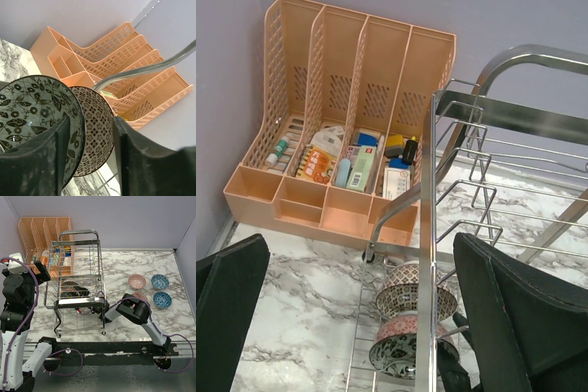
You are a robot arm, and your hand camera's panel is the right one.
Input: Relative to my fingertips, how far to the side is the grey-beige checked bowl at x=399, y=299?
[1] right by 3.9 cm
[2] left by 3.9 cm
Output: 1
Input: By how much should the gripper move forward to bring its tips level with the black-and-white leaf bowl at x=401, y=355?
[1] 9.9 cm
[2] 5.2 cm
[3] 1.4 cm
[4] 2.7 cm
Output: 4
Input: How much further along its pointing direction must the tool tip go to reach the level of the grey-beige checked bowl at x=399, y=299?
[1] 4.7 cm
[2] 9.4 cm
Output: 2
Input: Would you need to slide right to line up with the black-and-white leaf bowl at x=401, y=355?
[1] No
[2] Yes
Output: 2
